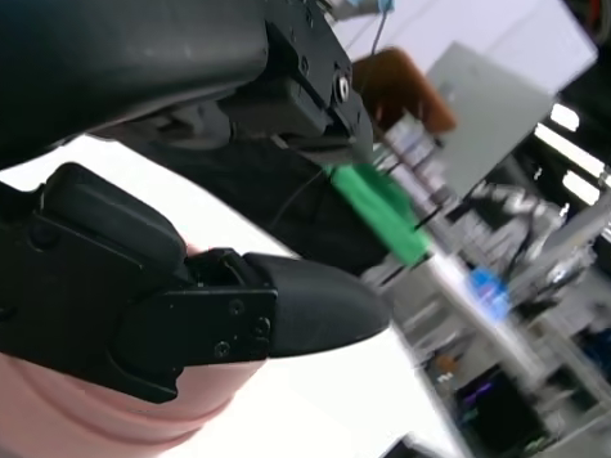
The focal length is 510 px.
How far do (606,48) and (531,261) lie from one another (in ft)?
10.129

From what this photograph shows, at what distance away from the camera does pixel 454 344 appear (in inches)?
118.54

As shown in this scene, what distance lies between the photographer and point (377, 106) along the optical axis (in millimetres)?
1125

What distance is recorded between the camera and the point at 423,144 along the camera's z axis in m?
1.042

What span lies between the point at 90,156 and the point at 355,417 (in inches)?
12.96

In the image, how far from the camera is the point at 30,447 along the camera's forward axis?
0.576ft

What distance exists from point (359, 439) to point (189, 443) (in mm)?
207

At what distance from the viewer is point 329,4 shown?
120.1 centimetres

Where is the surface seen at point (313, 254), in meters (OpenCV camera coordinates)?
(0.014, 0.050, 1.036)

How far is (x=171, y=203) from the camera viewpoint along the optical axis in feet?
1.593

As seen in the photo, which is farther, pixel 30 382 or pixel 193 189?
pixel 193 189

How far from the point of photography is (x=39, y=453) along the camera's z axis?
177mm

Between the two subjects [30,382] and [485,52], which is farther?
[485,52]

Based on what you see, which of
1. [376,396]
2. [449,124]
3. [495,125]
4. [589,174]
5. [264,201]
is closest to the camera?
[376,396]

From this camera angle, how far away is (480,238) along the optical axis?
11.868 ft

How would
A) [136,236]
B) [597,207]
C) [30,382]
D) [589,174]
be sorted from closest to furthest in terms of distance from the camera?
[136,236]
[30,382]
[597,207]
[589,174]

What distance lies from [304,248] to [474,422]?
6.104ft

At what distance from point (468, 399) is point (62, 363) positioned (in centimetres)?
301.2

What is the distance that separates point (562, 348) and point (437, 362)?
1.800 metres

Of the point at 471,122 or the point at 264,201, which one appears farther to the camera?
the point at 471,122

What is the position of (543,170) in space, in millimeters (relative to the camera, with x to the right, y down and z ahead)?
(2557, -637, 5597)

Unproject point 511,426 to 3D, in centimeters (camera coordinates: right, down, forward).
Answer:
(92.5, 89.0, 238.6)

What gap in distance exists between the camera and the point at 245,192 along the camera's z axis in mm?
914
